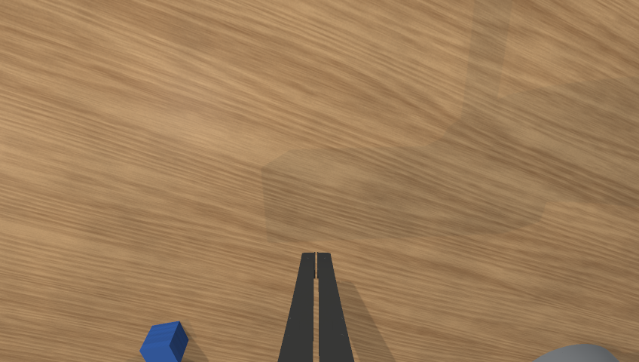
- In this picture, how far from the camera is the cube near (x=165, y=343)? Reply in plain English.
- The camera's distance to the cube near (x=165, y=343) comes out to 0.202 m.
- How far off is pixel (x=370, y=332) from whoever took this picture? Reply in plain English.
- The range from the camera to pixel (x=370, y=332) is 0.235 m.
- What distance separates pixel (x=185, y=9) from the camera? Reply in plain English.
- The depth of pixel (x=185, y=9) is 0.141 m.
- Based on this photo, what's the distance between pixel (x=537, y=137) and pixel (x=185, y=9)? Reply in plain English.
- The segment joining pixel (x=537, y=137) and pixel (x=185, y=9) has a length of 0.196 m.
